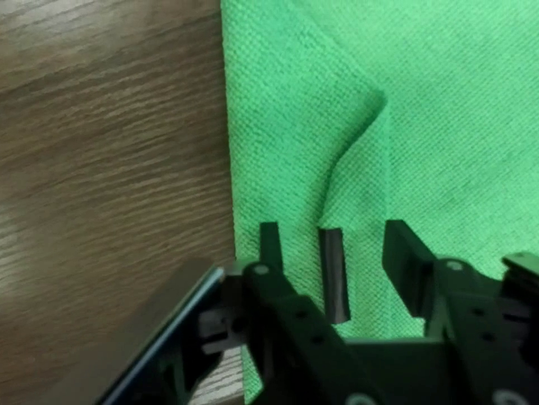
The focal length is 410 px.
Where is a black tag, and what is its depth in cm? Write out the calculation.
Position in the image: (334, 275)
Edge pixels: (329, 228), (338, 323)
Apparent size = √((338 - 329)² + (323 - 228)²) = 95 px
Real size ≈ 4.3 cm
Depth = focal length · real size / apparent size = 410 · 4.3 / 95 = 18.6 cm
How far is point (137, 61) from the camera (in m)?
0.163
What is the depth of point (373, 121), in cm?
16.6
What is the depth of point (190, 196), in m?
0.185
